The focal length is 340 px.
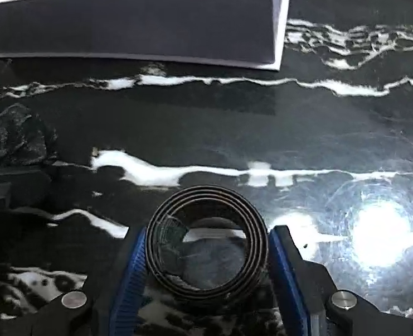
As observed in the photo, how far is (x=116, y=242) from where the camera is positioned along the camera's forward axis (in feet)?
0.541

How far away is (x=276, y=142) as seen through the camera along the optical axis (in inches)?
6.59

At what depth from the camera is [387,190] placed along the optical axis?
148mm

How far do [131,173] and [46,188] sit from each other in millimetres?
45

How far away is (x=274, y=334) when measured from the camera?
0.138m

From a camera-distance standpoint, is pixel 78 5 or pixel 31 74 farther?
pixel 31 74

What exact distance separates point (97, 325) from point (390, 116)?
16.2 cm

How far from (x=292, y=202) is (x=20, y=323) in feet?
0.405

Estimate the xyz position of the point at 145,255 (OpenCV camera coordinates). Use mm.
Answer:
(-20, 29, 111)

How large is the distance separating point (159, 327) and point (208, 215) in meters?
0.066

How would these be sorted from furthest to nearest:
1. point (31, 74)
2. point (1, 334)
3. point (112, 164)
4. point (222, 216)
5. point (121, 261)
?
point (31, 74) > point (112, 164) > point (222, 216) > point (121, 261) > point (1, 334)

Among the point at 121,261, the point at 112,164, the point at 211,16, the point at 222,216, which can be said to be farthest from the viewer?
the point at 112,164

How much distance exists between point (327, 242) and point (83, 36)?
177mm

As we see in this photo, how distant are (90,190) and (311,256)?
0.382ft

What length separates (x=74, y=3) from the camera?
161 mm

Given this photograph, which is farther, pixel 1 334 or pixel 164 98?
pixel 164 98

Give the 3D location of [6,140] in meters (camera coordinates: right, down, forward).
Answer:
(-0.095, -0.012, 0.143)

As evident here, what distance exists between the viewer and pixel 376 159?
0.507 ft

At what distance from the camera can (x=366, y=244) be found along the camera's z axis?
143 millimetres

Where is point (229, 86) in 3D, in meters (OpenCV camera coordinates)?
(0.012, -0.044, 0.183)

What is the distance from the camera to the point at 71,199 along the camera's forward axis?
177 mm

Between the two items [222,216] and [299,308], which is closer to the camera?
[299,308]

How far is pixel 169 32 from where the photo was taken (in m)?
0.171
